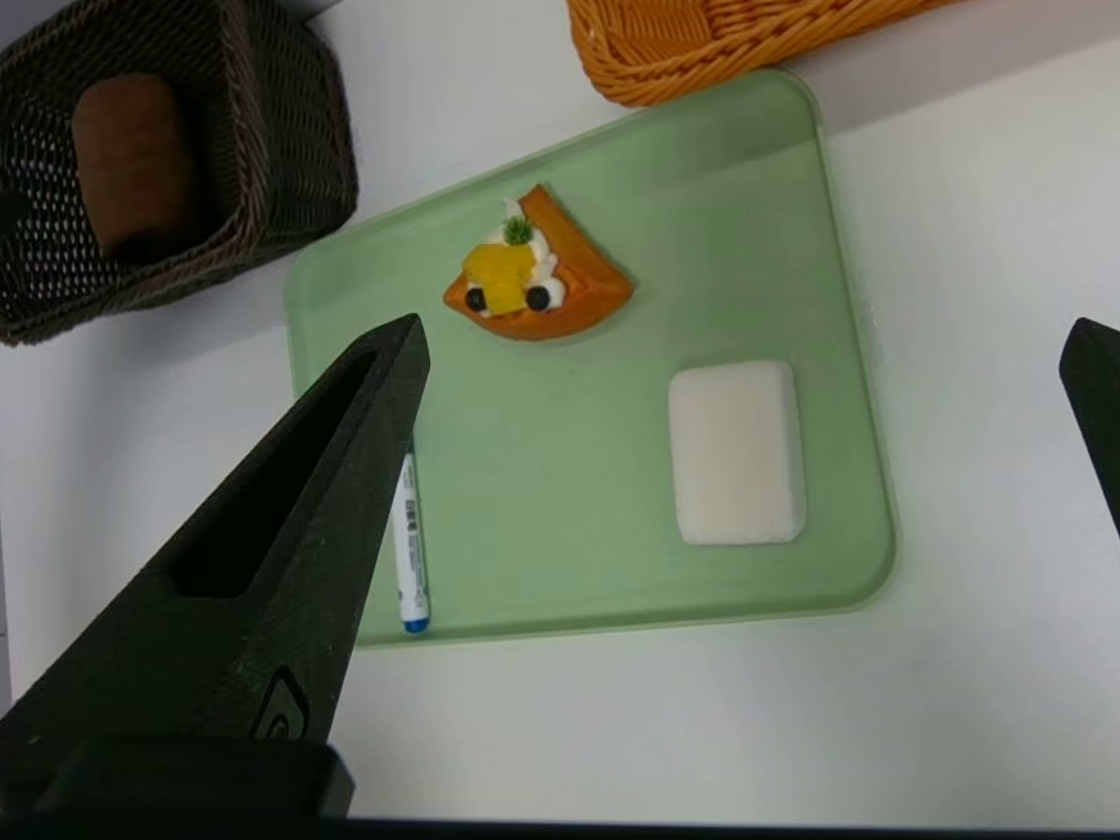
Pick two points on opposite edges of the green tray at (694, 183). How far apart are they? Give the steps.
Actual span: about 27.1 cm
Edges: (536, 154), (627, 626)
Span in the image = sqrt((627 - 536)^2 + (626 - 154)^2) = 481 px
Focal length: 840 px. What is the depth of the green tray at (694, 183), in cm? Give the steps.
Depth = focal length * actual span / span in the image = 840 * 27.1 / 481 = 47.3 cm
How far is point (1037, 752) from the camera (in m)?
0.35
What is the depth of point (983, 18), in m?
0.38
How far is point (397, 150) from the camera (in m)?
0.54
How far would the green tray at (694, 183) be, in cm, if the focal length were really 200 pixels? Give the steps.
Depth = focal length * actual span / span in the image = 200 * 27.1 / 481 = 11.3 cm
